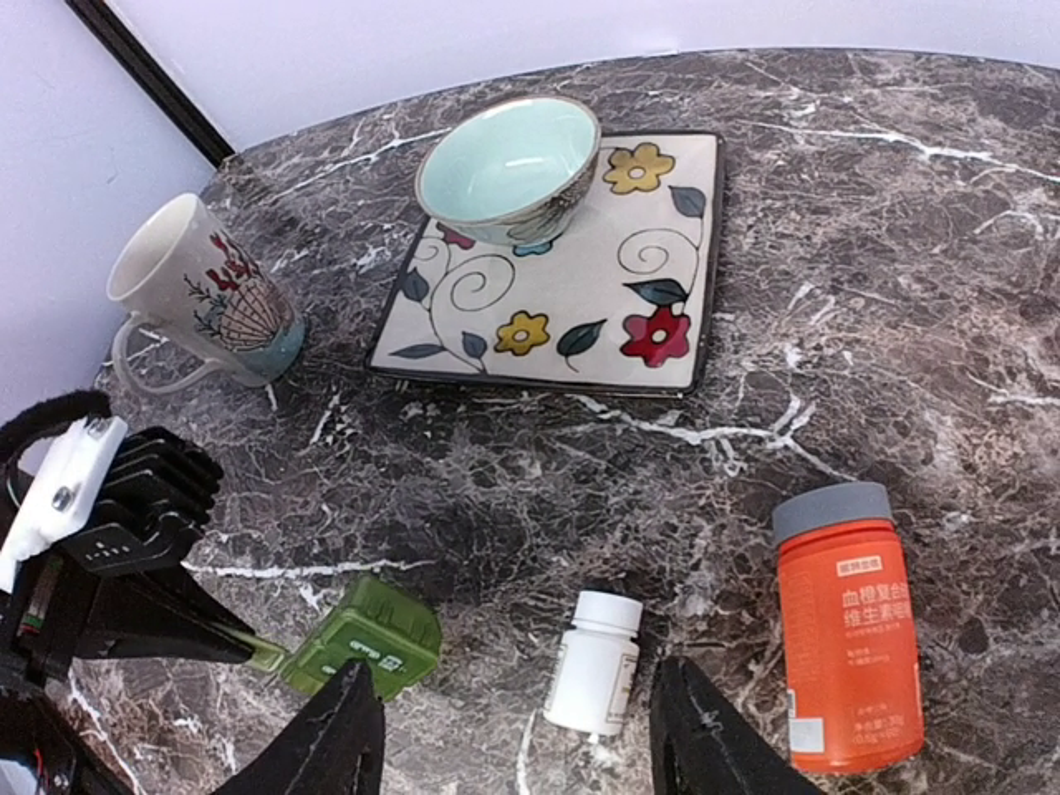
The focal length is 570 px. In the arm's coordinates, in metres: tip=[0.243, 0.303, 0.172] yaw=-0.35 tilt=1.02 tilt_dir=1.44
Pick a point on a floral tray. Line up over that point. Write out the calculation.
Floral tray: at (602, 307)
Where the gripper would land: (636, 691)
Error right in the picture ≈ -0.003 m
Error up in the picture ≈ 0.206 m
Picture right, in the arm's axes = (cos(yaw), sin(yaw)) = (cos(-0.35), sin(-0.35)) = (0.939, -0.343)
Picture up, in the arm's axes = (-sin(yaw), cos(yaw)) = (0.343, 0.939)
Move = error right · picture right + error up · picture up = -0.003 · (0.939, -0.343) + 0.206 · (0.343, 0.939) = (0.068, 0.194) m
Goal = tip + move = (0.243, 0.303) + (0.068, 0.194) = (0.311, 0.497) m
Distance to move = √(0.068² + 0.194²) = 0.206 m
Lined up to begin with (within 0.02 m)? 0.206 ≥ 0.02, so no
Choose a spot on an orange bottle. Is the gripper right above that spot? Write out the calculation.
Orange bottle: at (855, 719)
Where the gripper would land: (636, 691)
Error right in the picture ≈ 0.082 m
Error up in the picture ≈ -0.021 m
Picture right, in the arm's axes = (cos(yaw), sin(yaw)) = (cos(-0.35), sin(-0.35)) = (0.939, -0.343)
Picture up, in the arm's axes = (-sin(yaw), cos(yaw)) = (0.343, 0.939)
Move = error right · picture right + error up · picture up = 0.082 · (0.939, -0.343) + (-0.021) · (0.343, 0.939) = (0.070, -0.048) m
Goal = tip + move = (0.243, 0.303) + (0.070, -0.048) = (0.313, 0.255) m
Distance to move = √(0.070² + (-0.048)²) = 0.085 m
Lined up (within 0.02 m)? 0.085 ≥ 0.02, so no
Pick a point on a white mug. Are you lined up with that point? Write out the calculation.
White mug: at (186, 282)
Where the gripper would land: (636, 691)
Error right in the picture ≈ -0.239 m
Error up in the picture ≈ 0.220 m
Picture right, in the arm's axes = (cos(yaw), sin(yaw)) = (cos(-0.35), sin(-0.35)) = (0.939, -0.343)
Picture up, in the arm's axes = (-sin(yaw), cos(yaw)) = (0.343, 0.939)
Move = error right · picture right + error up · picture up = -0.239 · (0.939, -0.343) + 0.220 · (0.343, 0.939) = (-0.149, 0.289) m
Goal = tip + move = (0.243, 0.303) + (-0.149, 0.289) = (0.094, 0.592) m
Distance to move = √((-0.149)² + 0.289²) = 0.325 m
Lined up (within 0.02 m)? 0.325 ≥ 0.02, so no
